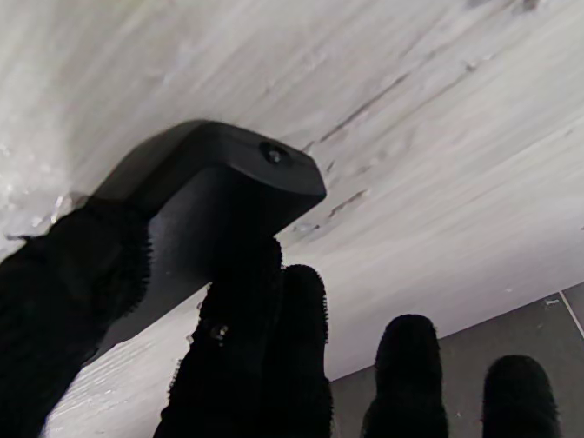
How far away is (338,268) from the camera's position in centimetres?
18.9

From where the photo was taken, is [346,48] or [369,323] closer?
[346,48]

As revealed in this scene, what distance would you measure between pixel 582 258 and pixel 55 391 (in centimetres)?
32.2

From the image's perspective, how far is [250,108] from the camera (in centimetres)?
9.7

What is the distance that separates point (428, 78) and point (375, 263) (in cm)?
10.5

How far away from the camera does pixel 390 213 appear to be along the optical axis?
0.159m

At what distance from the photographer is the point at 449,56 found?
100 mm

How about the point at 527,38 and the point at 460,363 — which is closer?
the point at 527,38

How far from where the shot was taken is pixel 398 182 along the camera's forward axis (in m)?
0.141

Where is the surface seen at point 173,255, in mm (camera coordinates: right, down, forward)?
(-30, 9, 116)

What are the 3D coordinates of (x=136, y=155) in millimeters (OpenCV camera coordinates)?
(-33, -14, 101)

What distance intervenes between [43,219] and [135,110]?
38mm

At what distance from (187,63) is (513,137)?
0.322ft

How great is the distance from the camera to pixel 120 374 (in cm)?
23.3

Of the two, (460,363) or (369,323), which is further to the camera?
(460,363)

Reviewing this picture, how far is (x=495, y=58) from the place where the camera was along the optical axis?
0.106 metres

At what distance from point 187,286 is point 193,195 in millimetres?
46

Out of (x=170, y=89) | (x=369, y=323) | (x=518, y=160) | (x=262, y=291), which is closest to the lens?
(x=170, y=89)

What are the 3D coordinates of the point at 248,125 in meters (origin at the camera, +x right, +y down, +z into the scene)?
(-0.010, -0.020, 0.103)

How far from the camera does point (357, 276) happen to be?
20.4cm

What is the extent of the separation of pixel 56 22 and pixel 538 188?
16.5 centimetres

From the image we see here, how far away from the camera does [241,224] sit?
0.115 m

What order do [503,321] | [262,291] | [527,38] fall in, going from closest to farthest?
[527,38]
[262,291]
[503,321]
